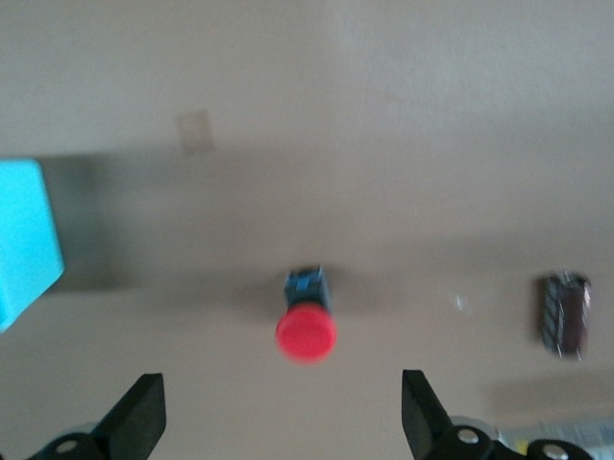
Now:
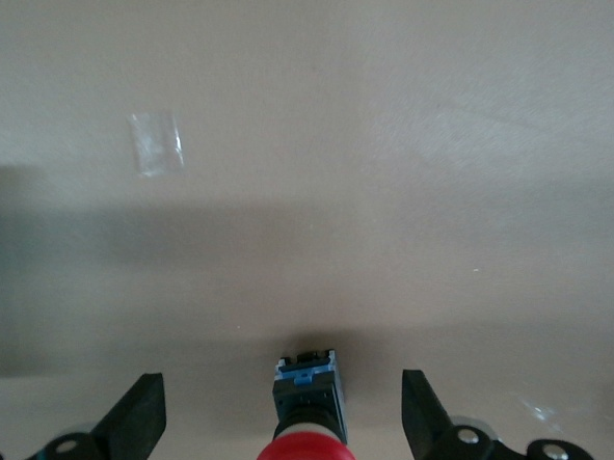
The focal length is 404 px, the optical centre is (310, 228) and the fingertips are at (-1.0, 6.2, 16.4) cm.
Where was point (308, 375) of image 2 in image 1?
[305, 284]
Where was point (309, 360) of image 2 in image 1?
[305, 272]
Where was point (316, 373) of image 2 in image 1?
[310, 282]
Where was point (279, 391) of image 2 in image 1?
[288, 292]
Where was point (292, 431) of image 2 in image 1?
[298, 310]
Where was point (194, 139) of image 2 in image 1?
[221, 129]
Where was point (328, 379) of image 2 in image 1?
[318, 285]
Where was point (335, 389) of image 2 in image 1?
[323, 289]
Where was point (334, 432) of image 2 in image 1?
[323, 310]
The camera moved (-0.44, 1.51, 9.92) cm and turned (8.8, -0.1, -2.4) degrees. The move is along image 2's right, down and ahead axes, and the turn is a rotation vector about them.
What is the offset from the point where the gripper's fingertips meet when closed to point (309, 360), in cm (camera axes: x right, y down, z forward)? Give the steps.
Same point in image 1: (305, 272)
Lens distortion: small
Without the rotation = (305, 272) rotated by (-8.8, 0.1, 2.4) degrees = (302, 336)
Parallax in y = 336 − 360 = -24 px
Pixels from centre = 336 − 228 = 108 px
Depth = (focal length × move down − pixels from centre × move ahead) / parallax = (404 × 1.51 − 108 × 9.92) / (-24) = (610.04 − 1071.36) / (-24) = -461.32 / (-24) = 19.2 cm
Right of the camera = (x − centre x) × depth / focal length = (309 − 310) × 19.2 / 404 = 0.0 cm
Down from the camera = (y − centre y) × depth / focal length = (360 − 228) × 19.2 / 404 = 6.3 cm
Offset = (right, down, depth) − fingertips = (0.0, 6.3, 19.2) − (-1.0, 6.2, 16.4) = (1.0, 0.1, 2.8) cm
Is that point where the fingertips would close? no
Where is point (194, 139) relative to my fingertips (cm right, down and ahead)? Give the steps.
Same point in image 1: (221, 129)
Lens distortion: small
Without the rotation = (221, 129) rotated by (-8.8, 0.1, 2.4) degrees = (227, 189)
Parallax in y = 189 − 139 = 50 px
Pixels from centre = 189 − 228 = -39 px
Depth = (focal length × move down − pixels from centre × move ahead) / parallax = (404 × 1.51 − (-39) × 9.92) / 50 = (610.04 − (-386.88)) / 50 = 996.92 / 50 = 19.9 cm
Right of the camera = (x − centre x) × depth / focal length = (194 − 310) × 19.9 / 404 = -5.7 cm
Down from the camera = (y − centre y) × depth / focal length = (139 − 228) × 19.9 / 404 = -4.4 cm
Offset = (right, down, depth) − fingertips = (-5.7, -4.4, 19.9) − (-1.0, 6.2, 16.4) = (-4.7, -10.6, 3.5) cm
Is that point where the fingertips would close? no
